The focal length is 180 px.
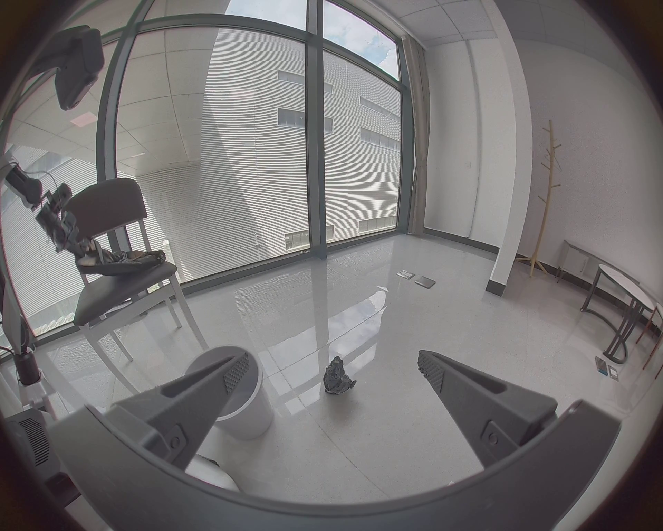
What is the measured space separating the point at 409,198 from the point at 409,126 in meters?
0.980

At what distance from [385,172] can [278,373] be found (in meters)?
2.285

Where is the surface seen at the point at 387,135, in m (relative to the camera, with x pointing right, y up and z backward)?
(0.688, 1.600, -1.838)

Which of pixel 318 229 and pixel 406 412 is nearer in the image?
pixel 406 412

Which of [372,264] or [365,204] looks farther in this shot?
[365,204]

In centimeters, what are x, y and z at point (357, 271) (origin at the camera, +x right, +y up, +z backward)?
(20.1, -4.5, -139.1)

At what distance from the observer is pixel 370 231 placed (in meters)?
2.169

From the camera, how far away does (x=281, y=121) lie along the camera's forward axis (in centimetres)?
114.4

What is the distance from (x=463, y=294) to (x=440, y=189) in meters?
1.748

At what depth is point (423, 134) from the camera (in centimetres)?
181.2

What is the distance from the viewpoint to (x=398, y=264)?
4.933 ft

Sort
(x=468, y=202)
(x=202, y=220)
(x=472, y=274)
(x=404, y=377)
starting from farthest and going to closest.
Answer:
1. (x=468, y=202)
2. (x=472, y=274)
3. (x=202, y=220)
4. (x=404, y=377)

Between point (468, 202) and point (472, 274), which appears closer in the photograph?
point (472, 274)

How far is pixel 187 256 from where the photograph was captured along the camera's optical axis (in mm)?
1046

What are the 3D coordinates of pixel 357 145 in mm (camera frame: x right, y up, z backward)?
(264, 1245, -1618)

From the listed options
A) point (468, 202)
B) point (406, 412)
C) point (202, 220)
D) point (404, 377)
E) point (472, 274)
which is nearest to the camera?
point (406, 412)

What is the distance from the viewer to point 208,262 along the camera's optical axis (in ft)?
3.804

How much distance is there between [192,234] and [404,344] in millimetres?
1441

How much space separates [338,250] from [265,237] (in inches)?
29.16

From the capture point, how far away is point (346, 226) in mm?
1888

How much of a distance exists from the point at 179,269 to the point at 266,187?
2.914ft

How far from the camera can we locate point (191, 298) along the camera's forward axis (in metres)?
1.007

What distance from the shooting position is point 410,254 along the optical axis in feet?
5.654
